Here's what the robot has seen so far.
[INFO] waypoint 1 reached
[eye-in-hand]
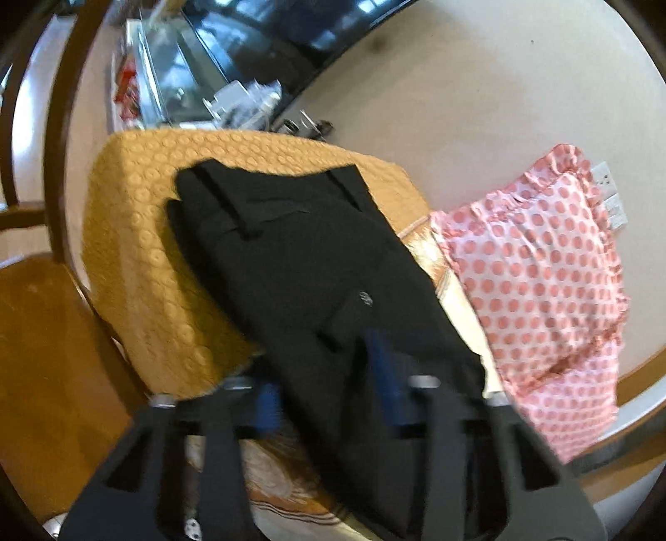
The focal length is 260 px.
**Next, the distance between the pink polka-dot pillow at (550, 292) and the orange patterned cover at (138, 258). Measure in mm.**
Roughly 628 mm.

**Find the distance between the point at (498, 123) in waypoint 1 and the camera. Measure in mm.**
Roughly 442 mm.

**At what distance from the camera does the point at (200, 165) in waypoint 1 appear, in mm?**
Roughly 118 mm.

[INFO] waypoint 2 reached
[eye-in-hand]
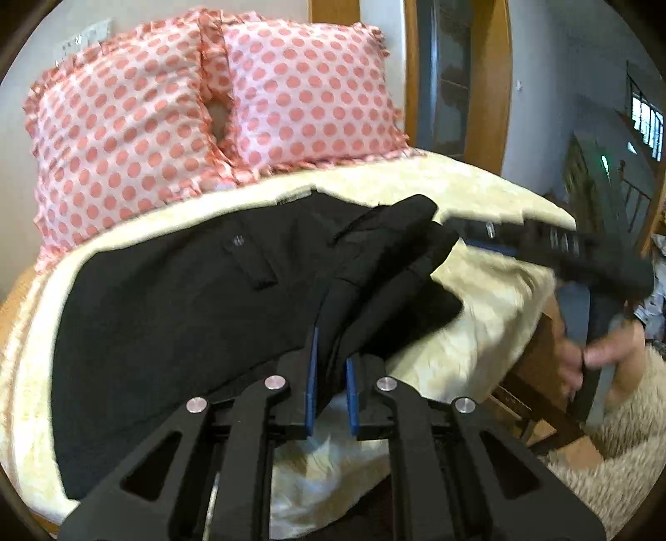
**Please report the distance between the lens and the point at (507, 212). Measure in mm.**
Roughly 331 mm.

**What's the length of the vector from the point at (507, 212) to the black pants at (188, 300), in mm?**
Roughly 433 mm.

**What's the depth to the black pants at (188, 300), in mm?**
Roughly 162 mm.

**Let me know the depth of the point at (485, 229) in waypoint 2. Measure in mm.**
Roughly 139 mm.

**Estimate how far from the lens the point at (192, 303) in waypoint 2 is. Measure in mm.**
Roughly 160 mm.

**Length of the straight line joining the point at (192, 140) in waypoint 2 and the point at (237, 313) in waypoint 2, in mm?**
Roughly 413 mm.

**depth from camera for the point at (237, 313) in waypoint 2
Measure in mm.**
Roughly 150 mm.

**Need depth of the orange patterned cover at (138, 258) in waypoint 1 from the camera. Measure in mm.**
Roughly 102 mm.

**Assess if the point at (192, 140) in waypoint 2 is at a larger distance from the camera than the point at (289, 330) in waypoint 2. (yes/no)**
Yes.

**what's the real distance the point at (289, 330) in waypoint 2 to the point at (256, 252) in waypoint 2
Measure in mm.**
Roughly 82 mm.

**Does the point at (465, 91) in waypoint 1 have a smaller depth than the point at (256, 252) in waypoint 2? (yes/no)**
No.

